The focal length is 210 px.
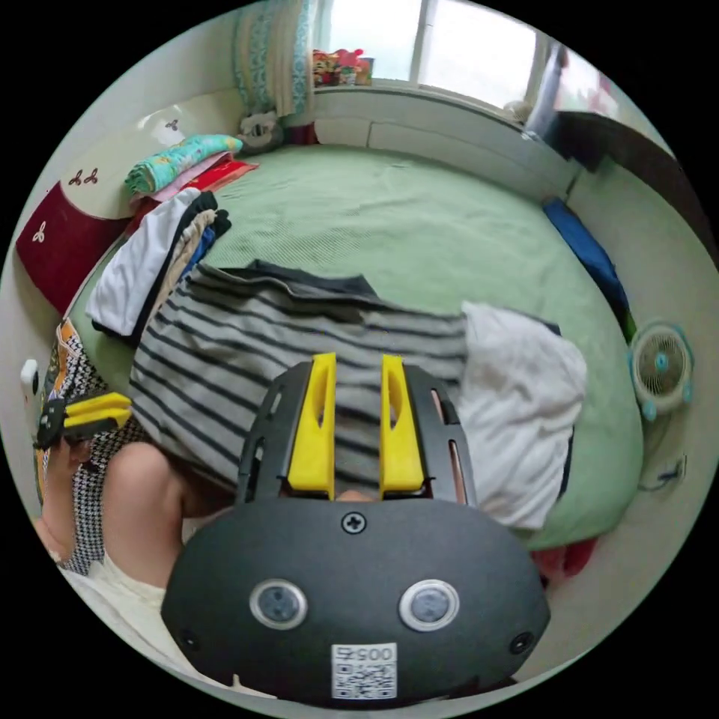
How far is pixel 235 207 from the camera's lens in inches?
20.14

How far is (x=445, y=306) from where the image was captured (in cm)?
34.4

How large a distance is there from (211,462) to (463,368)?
1.221 ft

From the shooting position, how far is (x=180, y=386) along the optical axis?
0.27 meters

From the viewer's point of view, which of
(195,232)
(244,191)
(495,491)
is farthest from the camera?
(244,191)

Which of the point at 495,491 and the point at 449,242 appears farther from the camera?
the point at 449,242

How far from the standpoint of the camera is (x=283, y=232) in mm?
430

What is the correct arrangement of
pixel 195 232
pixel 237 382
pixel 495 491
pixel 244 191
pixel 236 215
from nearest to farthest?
pixel 495 491, pixel 237 382, pixel 195 232, pixel 236 215, pixel 244 191

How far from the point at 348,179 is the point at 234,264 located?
0.58 metres

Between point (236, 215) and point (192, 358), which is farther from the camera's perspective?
point (236, 215)

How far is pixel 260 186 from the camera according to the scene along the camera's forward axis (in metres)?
0.59

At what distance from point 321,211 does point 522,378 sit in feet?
1.96

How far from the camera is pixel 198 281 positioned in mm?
336

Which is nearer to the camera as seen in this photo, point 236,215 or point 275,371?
point 275,371

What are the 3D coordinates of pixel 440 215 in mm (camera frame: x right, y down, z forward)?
(234, -447, 513)

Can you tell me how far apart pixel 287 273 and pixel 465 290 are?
341mm

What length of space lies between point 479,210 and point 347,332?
742 millimetres

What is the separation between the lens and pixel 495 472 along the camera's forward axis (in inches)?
8.03

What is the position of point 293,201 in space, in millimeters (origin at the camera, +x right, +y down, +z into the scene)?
(-213, -496, 508)

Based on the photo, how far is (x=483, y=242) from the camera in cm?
46.4

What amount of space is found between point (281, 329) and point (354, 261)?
202 millimetres

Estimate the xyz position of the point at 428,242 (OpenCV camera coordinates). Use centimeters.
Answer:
(15.5, -28.7, 43.2)

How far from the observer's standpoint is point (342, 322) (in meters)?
0.31
